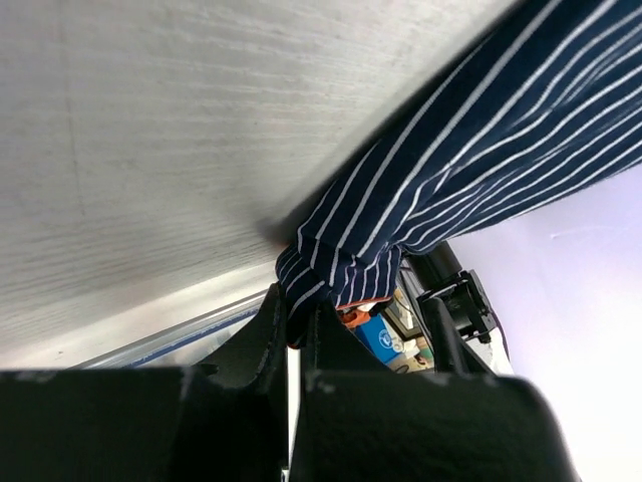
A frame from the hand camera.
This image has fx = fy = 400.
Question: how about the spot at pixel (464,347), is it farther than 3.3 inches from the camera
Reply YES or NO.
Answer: YES

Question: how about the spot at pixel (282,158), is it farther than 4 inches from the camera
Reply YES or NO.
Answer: NO

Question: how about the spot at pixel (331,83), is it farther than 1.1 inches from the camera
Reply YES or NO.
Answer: YES

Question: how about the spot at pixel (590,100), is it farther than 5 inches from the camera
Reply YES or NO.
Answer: NO

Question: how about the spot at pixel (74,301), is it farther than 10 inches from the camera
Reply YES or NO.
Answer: NO

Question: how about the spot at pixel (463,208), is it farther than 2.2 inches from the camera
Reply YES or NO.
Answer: YES

